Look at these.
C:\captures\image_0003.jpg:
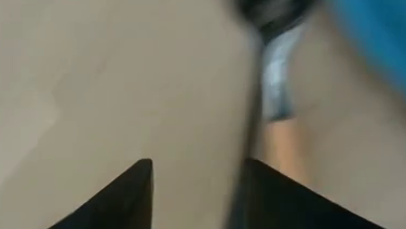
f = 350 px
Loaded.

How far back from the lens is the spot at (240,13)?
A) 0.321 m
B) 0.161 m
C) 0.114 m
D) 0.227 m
B
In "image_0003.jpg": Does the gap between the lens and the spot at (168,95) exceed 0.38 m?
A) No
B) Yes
A
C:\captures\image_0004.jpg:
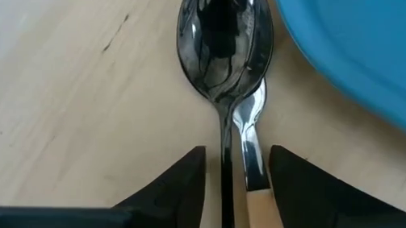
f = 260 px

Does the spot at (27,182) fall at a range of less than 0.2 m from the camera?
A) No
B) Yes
B
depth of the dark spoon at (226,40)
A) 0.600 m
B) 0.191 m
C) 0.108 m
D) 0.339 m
C
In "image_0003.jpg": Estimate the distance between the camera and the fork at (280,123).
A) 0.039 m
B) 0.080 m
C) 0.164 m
C
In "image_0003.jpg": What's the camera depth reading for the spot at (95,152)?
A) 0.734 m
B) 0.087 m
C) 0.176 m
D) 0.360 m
C
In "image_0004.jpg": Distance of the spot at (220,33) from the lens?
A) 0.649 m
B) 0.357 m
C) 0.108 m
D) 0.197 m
C
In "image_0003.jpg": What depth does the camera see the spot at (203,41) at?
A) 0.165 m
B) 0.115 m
A
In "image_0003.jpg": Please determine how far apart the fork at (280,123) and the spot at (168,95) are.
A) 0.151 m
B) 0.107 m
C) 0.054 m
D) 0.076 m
C
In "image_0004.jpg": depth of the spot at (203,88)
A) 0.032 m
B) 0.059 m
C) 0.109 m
C
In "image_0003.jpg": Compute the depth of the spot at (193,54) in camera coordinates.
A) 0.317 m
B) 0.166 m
B
